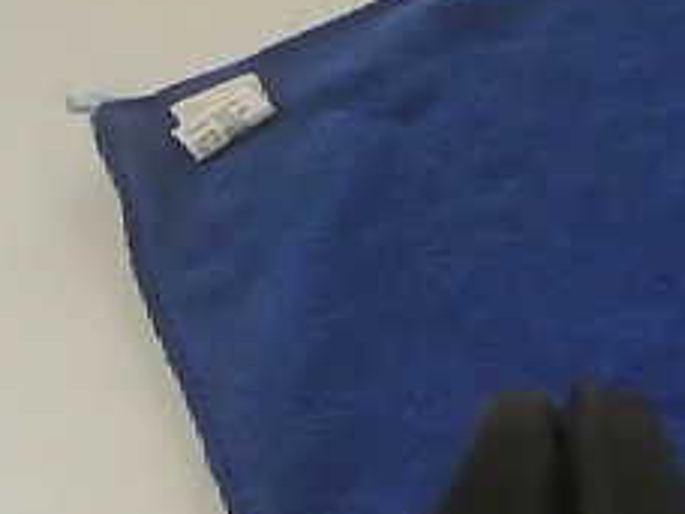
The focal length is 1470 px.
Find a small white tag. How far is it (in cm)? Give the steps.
Position in the image: (235, 106)
Endpoints: (179, 137), (263, 91)
Size in the image = sqrt((263 - 179)^2 + (137 - 91)^2) = 96 px
Physical size ≈ 2.7 cm
Distance from the camera = focal length * physical size / size in the image = 1470 * 2.7 / 96 = 41.3 cm
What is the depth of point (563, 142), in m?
0.402
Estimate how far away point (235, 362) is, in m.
0.374
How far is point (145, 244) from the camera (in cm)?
40.1
